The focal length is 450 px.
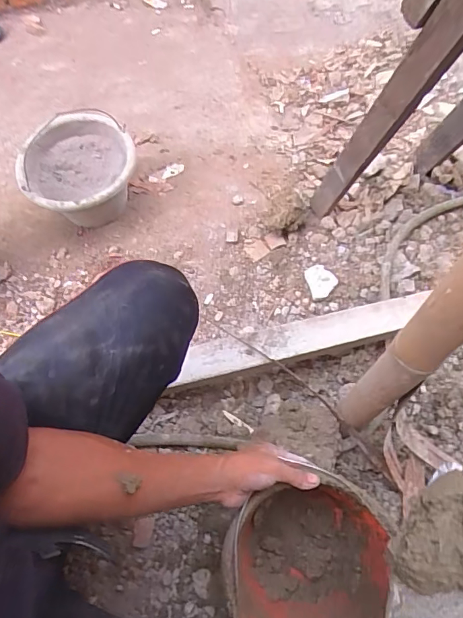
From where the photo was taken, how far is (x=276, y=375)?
0.940 m

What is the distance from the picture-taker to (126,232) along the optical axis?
1.084m

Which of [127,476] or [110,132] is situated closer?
[127,476]

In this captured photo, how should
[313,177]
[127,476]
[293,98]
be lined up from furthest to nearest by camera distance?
[293,98], [313,177], [127,476]

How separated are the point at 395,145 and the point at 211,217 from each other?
544 millimetres

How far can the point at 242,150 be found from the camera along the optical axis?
120.6cm

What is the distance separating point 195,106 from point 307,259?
587mm

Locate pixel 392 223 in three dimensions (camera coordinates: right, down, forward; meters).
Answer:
(0.383, -0.205, 1.063)

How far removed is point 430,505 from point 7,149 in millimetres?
1227

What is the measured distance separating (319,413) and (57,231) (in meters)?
0.757

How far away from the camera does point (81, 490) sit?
417mm

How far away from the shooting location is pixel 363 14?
1411mm

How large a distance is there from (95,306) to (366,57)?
4.395 ft

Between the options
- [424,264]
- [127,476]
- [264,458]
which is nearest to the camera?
[127,476]

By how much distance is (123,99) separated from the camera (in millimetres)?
1244

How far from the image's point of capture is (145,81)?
1.304 m

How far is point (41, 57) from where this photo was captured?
136.8cm

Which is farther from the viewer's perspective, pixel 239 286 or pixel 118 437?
pixel 239 286

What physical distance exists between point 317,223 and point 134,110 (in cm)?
61.5

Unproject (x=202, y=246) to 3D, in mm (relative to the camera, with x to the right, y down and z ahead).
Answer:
(-70, -149, 1064)

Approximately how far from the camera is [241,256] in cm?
105.6

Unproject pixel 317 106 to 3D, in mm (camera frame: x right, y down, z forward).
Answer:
(252, -592, 1301)

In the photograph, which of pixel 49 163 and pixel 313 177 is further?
pixel 313 177
